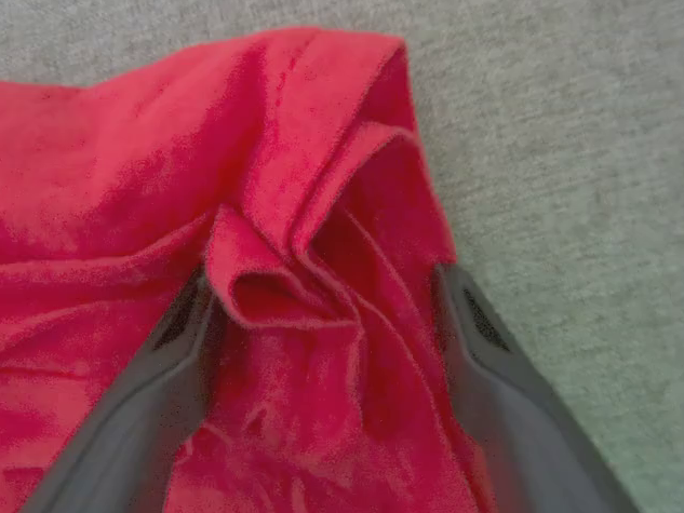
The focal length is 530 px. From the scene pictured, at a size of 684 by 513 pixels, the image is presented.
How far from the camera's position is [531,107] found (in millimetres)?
99

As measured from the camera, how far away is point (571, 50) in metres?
0.10

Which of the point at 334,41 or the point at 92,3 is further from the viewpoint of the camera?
the point at 92,3

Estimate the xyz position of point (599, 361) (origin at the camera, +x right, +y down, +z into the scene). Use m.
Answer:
(0.046, 0.019, 0.099)

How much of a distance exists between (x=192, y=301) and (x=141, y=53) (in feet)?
0.18

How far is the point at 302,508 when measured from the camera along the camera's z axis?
0.330 feet

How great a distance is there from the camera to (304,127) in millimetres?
85

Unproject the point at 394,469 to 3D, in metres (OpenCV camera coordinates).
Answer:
(0.009, 0.038, 0.099)

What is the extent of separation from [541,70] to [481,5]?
17mm

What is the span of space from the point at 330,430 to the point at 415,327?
0.076 ft

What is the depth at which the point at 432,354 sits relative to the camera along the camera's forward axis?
0.10 m

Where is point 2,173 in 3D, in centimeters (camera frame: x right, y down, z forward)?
(-5.9, -1.4, 9.1)

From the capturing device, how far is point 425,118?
0.10 m

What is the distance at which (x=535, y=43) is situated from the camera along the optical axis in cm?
10.0

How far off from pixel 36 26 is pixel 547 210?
0.12 metres

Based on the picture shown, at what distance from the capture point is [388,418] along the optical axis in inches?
3.88

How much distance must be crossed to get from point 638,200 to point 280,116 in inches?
2.61

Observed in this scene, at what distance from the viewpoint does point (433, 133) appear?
0.10 meters
